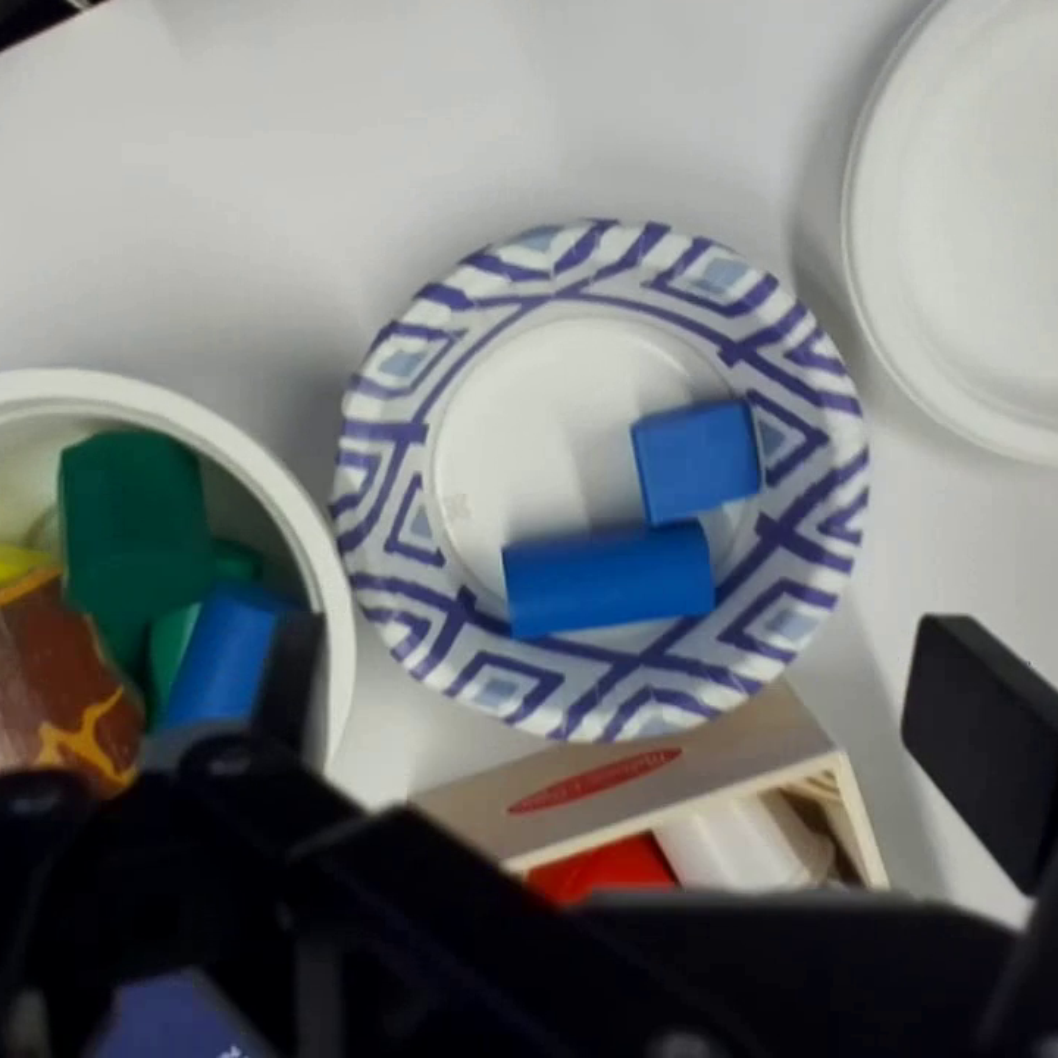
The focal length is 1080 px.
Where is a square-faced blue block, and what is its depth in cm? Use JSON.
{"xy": [694, 443], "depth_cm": 32.3}
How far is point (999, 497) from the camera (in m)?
0.344
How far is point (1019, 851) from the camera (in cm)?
13.1
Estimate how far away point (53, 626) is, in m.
0.309
